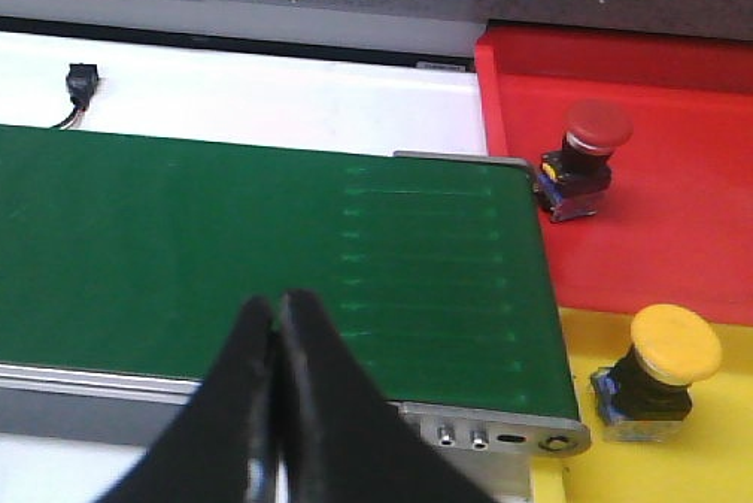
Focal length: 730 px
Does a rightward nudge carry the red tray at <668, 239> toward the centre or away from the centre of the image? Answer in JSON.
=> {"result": "away from the centre"}
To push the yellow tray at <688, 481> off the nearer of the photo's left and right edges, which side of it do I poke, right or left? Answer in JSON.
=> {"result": "left"}
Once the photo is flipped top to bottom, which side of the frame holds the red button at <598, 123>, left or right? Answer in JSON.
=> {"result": "right"}
